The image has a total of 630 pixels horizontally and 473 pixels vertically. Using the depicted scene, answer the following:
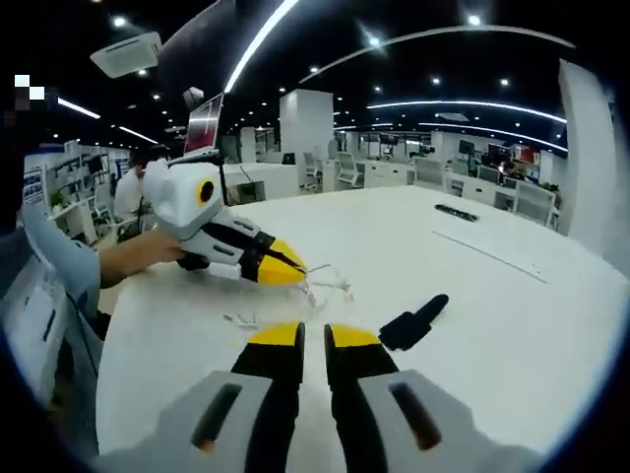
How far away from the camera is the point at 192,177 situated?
6.45 inches

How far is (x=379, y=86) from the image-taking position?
3716 mm

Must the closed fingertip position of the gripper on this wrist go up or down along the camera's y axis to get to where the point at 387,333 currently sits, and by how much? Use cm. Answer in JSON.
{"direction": "down", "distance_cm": 3.4}

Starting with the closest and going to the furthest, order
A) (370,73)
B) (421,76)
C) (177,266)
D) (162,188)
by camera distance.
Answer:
(162,188), (177,266), (421,76), (370,73)

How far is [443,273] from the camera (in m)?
0.249

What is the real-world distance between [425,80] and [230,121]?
4990 millimetres

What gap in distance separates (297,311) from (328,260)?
0.363 ft

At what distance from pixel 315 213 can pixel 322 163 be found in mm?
3700

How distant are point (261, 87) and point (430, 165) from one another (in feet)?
14.221

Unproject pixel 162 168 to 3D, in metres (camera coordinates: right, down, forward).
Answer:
(-0.145, -0.064, 0.153)

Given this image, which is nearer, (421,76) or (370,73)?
(421,76)

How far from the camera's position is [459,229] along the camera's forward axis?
0.408 meters

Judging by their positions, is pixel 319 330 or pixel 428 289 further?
pixel 428 289

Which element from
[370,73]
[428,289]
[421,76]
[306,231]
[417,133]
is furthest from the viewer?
[417,133]

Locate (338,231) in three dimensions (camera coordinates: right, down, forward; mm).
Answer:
(47, -6, 403)

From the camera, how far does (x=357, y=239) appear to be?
14.26 inches

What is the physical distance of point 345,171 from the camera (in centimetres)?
348.8

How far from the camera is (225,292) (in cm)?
22.9

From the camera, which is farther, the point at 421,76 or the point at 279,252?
the point at 421,76

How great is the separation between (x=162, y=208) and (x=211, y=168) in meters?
0.065

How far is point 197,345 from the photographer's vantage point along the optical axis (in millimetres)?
151

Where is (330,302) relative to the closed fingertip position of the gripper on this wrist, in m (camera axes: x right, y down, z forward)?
(0.006, 0.017, 0.086)

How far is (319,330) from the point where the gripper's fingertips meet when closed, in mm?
59

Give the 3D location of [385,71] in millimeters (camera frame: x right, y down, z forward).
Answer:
(1427, -3247, 2997)

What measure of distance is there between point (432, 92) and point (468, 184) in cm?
332.2

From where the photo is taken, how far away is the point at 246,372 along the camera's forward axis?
63 millimetres

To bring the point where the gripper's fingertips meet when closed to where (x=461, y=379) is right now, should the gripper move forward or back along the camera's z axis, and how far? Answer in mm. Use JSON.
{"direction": "back", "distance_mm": 23}
